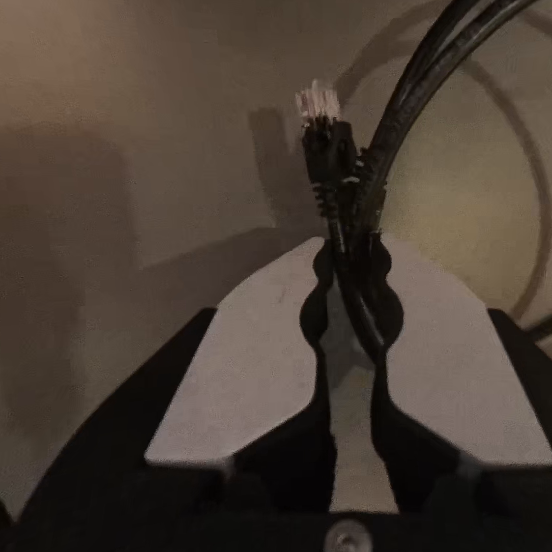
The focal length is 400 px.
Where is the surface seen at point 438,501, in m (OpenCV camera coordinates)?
(0.023, 0.032, 0.054)

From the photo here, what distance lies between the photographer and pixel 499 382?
69 millimetres

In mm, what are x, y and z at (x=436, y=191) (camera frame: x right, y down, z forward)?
(72, -37, 165)

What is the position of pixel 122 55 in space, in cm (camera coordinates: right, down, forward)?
(-5.5, -8.3, 16.2)

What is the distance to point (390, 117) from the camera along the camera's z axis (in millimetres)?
109

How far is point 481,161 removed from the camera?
162 mm

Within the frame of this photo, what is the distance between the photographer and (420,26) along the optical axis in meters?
0.156

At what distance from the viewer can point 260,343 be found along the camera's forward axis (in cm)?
8.7

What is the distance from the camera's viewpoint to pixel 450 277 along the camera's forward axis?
98mm

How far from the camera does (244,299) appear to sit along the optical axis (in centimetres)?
10.0

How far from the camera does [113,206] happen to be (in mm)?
171

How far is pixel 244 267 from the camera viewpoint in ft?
0.565
